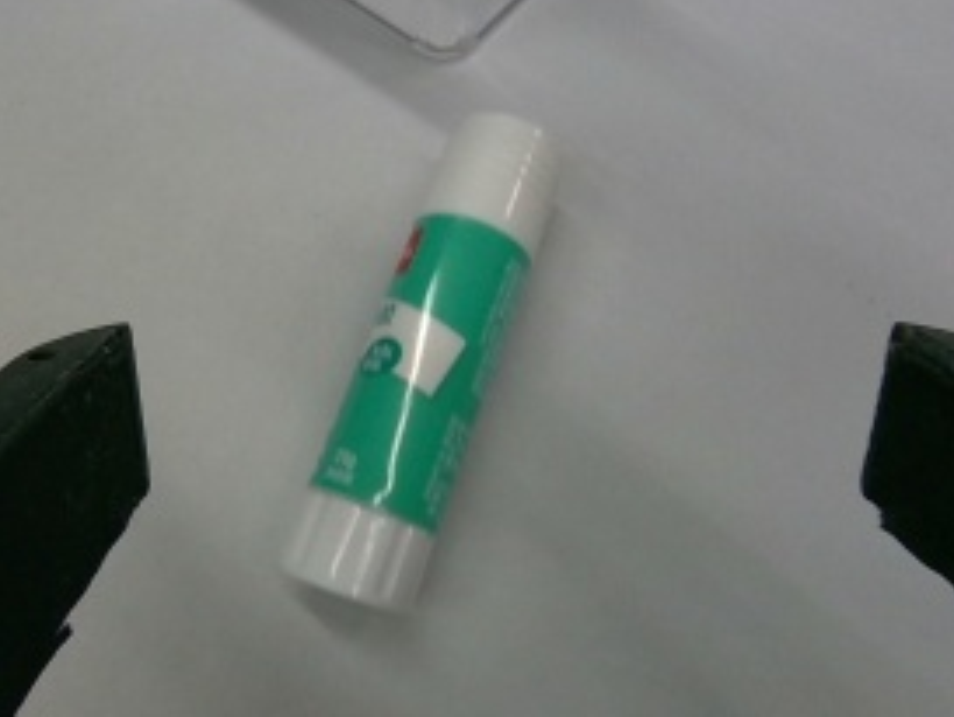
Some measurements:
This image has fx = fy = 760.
How wide is the green glue stick from the gripper's point of view?
Answer:
I'd say 2.3 centimeters.
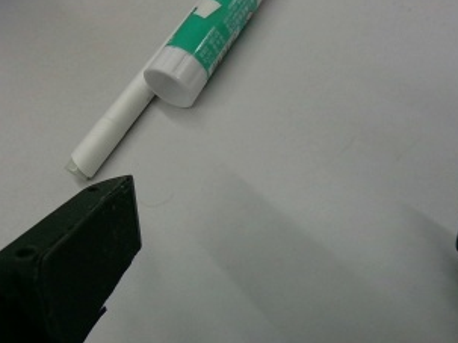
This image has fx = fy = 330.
How wide is the white cap at x=174, y=74 from the gripper's point of view?
Answer:
I'd say 2.4 centimeters.
